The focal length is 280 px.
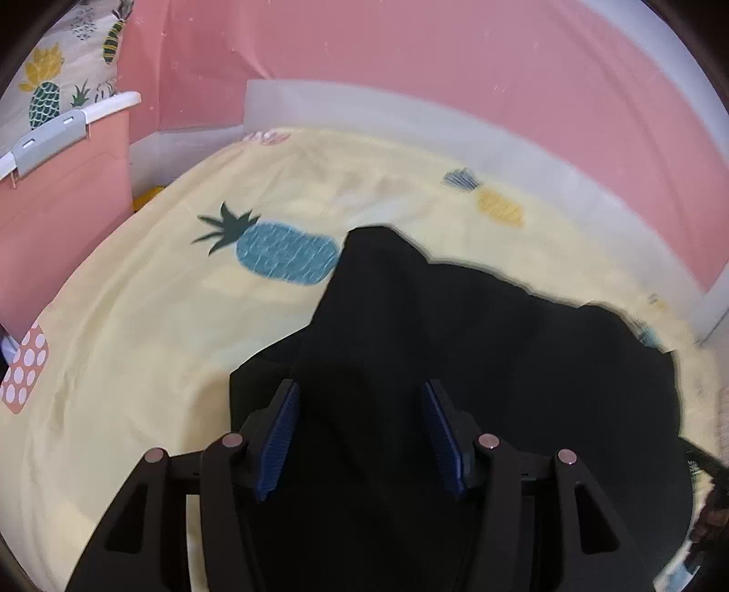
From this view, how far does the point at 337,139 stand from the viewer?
491mm

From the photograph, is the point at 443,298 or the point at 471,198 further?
the point at 471,198

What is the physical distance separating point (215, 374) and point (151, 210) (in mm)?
258

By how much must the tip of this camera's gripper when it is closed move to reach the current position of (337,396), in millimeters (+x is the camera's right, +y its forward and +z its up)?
(-10, -7, -4)

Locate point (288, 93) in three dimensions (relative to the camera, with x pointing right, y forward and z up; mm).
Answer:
(-162, 469, 490)

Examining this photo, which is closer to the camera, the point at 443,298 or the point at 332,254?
the point at 443,298

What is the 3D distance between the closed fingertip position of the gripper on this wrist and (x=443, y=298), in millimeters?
81

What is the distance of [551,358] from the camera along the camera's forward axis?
0.152 m

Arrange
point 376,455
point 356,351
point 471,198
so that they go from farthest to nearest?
point 471,198
point 356,351
point 376,455

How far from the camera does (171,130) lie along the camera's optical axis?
21.50 inches

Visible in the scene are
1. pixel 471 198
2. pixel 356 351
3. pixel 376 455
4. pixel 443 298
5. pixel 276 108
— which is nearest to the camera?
pixel 376 455

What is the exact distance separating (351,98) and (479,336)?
563 mm

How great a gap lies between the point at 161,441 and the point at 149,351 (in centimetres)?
6.9

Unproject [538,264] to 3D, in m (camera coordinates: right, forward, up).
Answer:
(0.286, 0.383, 0.077)

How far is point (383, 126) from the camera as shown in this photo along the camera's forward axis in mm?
497

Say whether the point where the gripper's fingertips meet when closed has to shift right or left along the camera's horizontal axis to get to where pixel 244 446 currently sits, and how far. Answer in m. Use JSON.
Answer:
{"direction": "left", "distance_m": 0.033}

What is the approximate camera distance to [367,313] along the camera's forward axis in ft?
0.501

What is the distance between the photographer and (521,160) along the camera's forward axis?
0.468 metres

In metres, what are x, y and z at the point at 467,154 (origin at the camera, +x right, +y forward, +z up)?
(0.227, 0.496, 0.336)

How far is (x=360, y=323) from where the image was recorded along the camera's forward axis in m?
0.148

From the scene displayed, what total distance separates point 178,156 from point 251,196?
23.07 inches

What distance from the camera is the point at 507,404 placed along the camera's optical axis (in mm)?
134

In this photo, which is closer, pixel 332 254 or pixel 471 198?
pixel 332 254

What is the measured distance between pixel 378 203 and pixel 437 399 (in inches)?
12.36

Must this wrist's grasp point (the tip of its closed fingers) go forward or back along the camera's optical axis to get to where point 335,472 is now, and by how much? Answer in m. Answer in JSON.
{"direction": "back", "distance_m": 0.020}

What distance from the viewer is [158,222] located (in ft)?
0.809
